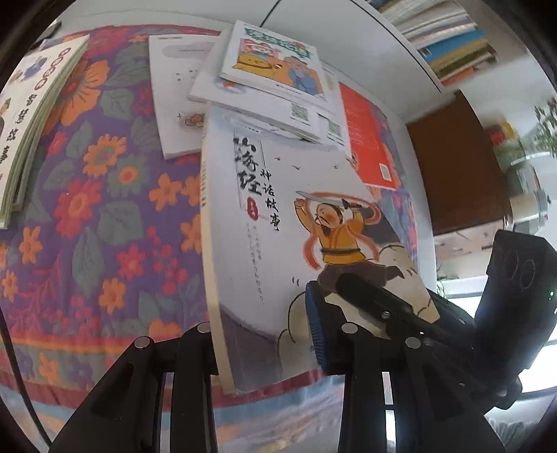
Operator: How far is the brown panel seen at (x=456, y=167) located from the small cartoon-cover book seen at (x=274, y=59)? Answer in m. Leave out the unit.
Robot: 0.530
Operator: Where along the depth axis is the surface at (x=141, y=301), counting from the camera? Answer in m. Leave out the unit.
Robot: 0.152
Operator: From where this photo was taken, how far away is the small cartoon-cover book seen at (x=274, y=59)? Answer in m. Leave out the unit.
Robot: 0.248
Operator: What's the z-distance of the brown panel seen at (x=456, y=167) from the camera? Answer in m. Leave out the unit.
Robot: 0.417
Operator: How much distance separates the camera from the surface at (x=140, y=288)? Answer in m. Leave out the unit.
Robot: 0.154
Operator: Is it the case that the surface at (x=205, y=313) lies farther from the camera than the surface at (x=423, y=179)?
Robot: no
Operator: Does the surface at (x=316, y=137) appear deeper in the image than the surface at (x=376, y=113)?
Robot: no
